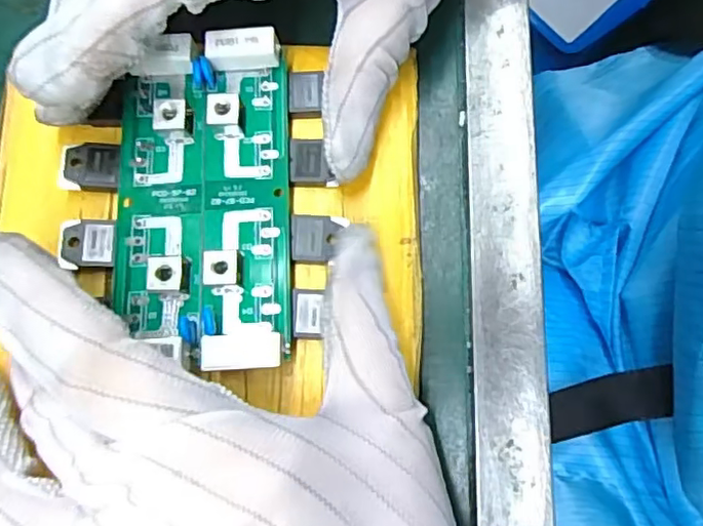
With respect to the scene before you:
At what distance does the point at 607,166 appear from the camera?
0.332m

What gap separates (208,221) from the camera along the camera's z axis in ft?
0.634

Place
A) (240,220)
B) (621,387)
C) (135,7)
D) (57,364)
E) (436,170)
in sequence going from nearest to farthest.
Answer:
(57,364) < (135,7) < (240,220) < (436,170) < (621,387)

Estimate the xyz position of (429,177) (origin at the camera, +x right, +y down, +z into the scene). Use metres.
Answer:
(0.029, -0.031, 0.220)

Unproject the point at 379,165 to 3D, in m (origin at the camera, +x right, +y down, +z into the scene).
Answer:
(0.010, -0.033, 0.206)

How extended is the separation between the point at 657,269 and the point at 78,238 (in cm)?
26.8

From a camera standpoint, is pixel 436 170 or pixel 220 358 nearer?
pixel 220 358

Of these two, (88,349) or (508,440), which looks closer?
(88,349)

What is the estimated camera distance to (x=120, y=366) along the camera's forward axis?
0.146 m

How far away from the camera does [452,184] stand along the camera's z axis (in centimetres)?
21.9

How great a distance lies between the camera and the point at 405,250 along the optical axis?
20.0 cm

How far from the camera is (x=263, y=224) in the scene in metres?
0.193

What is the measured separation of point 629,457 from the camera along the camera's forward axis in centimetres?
33.3

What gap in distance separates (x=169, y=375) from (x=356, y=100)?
0.098m

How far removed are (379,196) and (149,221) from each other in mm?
74

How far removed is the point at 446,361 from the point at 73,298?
118 mm

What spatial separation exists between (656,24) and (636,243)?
0.953 metres

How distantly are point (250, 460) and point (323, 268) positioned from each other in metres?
0.073

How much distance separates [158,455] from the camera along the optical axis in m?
0.139

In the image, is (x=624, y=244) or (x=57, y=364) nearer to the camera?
(x=57, y=364)

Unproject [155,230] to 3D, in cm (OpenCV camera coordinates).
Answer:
(-6.1, -1.0, 19.4)

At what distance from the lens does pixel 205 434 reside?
0.142m

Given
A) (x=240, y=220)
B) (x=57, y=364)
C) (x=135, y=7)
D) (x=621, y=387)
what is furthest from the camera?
(x=621, y=387)
